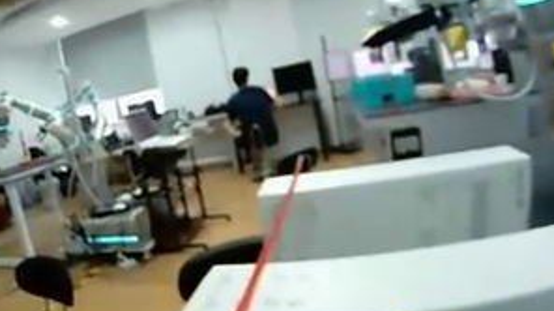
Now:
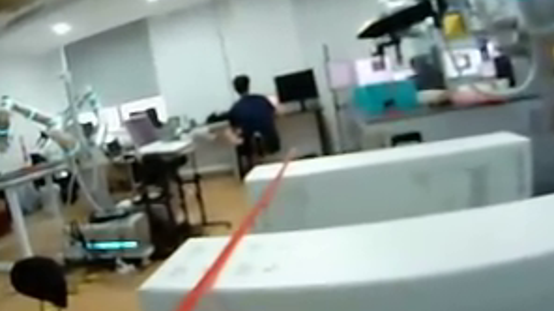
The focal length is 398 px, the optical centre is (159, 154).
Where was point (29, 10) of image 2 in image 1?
[25, 4]
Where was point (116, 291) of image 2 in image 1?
[118, 284]
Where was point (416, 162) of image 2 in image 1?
[421, 178]
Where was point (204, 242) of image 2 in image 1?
[230, 271]
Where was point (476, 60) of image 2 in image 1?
[473, 52]
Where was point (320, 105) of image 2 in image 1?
[318, 97]
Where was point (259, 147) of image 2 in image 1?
[257, 139]
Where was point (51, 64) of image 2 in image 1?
[48, 58]
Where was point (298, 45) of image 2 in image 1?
[296, 37]
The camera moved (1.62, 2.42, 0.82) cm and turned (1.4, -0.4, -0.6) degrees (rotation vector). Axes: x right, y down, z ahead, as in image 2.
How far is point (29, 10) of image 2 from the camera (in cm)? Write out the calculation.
Same point in image 1: (25, 4)
Lens distortion: too large to triangulate
Estimated depth ≈ 443.8 cm
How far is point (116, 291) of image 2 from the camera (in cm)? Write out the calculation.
Same point in image 1: (118, 284)
Lens distortion: too large to triangulate
Estimated depth ≈ 232.3 cm
